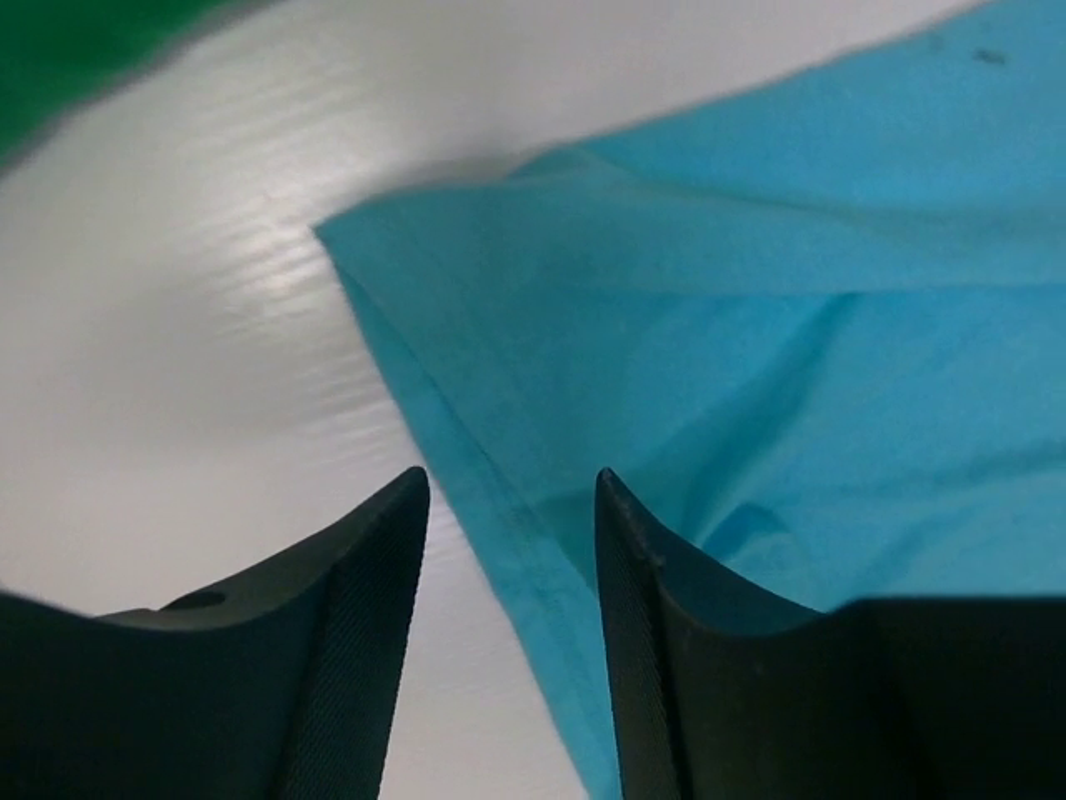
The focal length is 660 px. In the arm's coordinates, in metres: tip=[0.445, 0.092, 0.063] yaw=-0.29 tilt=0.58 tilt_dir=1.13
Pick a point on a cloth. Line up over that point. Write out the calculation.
Cloth: pixel (775, 300)
Going straight down, the gripper lands at: (499, 412)
Offset right in the picture ≈ 0.081 m
Offset up in the picture ≈ 0.033 m
Picture right, in the arm's axes = (cos(yaw), sin(yaw)) = (cos(-0.29), sin(-0.29)) = (0.958, -0.286)
Picture up, in the arm's axes = (-sin(yaw), cos(yaw)) = (0.286, 0.958)
Move = offset right × picture right + offset up × picture up = 0.081 × (0.958, -0.286) + 0.033 × (0.286, 0.958) = (0.087, 0.008) m
Target = tip + move = (0.445, 0.092) + (0.087, 0.008) = (0.532, 0.100) m
Length of the move = √(0.087² + 0.008²) = 0.087 m
Lined up before the move (within 0.02 m)? 0.087 ≥ 0.02, so no
